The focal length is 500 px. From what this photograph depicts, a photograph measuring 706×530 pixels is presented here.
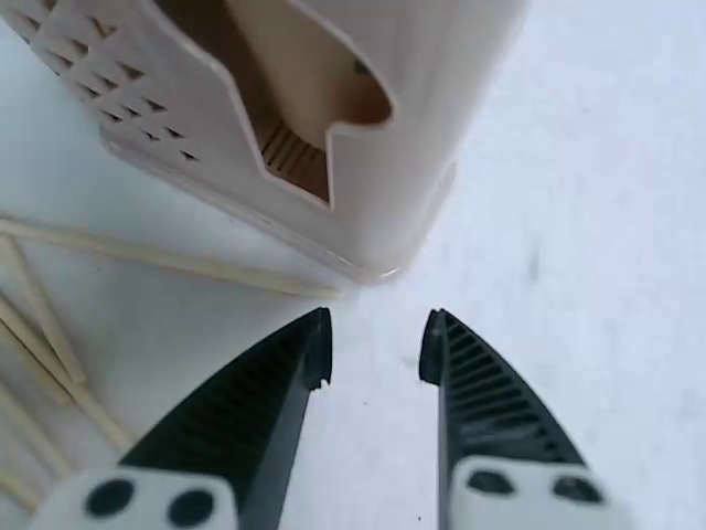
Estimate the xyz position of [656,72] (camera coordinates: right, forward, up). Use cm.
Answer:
(14.3, 24.3, 9.4)

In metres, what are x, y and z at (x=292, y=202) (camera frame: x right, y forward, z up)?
(-0.023, 0.163, 0.021)

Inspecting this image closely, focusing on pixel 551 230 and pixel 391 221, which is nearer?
pixel 391 221

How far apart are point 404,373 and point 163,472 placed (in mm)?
126

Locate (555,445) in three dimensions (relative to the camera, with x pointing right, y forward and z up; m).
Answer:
(0.034, 0.088, -0.032)

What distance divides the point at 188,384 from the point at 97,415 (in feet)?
0.111

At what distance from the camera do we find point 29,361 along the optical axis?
190 mm

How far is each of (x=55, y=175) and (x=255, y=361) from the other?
0.523 ft

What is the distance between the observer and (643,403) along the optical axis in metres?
0.196

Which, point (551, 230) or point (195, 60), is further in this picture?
point (551, 230)

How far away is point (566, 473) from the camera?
3.15 inches

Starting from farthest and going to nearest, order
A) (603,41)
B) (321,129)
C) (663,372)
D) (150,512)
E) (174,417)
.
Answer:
(603,41), (663,372), (321,129), (174,417), (150,512)

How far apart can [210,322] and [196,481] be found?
0.128 meters

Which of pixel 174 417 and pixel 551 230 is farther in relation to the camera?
pixel 551 230

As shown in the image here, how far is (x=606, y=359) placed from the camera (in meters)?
0.201

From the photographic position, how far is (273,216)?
0.640ft

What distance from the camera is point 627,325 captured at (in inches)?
8.07

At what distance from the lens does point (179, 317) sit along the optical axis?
0.199 metres

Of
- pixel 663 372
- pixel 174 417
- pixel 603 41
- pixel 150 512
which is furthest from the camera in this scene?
pixel 603 41

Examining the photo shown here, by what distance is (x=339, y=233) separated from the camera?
169mm

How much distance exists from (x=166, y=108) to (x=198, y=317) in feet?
0.288

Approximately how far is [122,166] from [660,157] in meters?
0.241

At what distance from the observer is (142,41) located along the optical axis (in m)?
0.109
